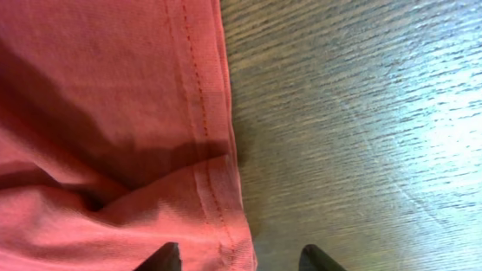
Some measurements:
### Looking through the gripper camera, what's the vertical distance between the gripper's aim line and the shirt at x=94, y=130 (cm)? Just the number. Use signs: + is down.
-3.1

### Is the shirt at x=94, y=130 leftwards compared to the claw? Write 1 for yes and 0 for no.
1

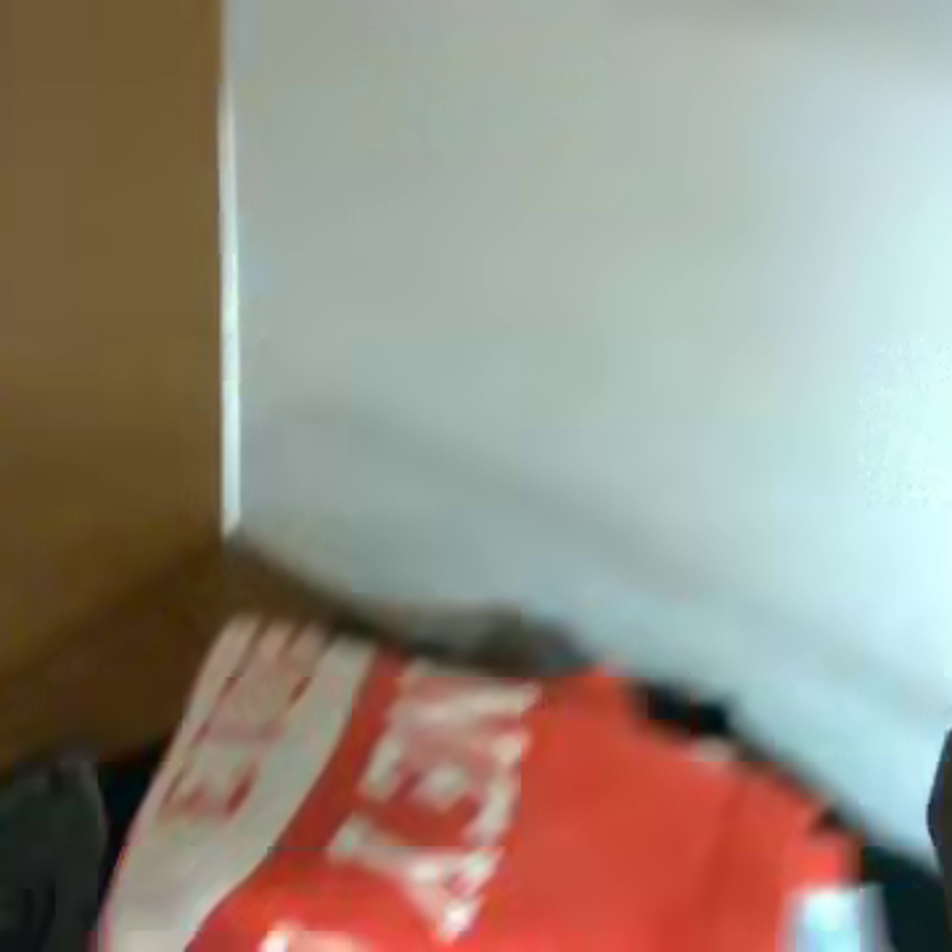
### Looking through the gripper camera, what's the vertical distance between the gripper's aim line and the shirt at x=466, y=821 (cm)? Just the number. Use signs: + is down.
+15.1

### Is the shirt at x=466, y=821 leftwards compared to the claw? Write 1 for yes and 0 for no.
1

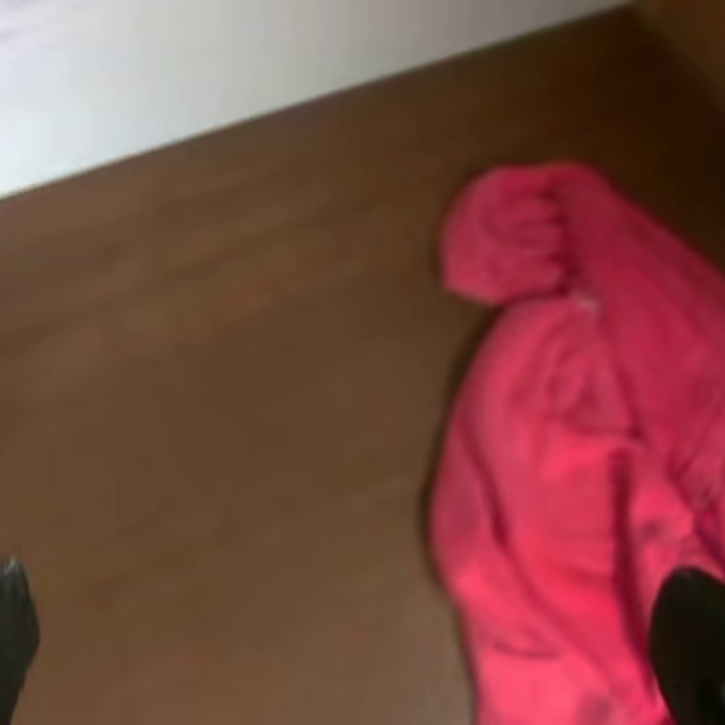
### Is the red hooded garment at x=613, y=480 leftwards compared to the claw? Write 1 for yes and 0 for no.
0

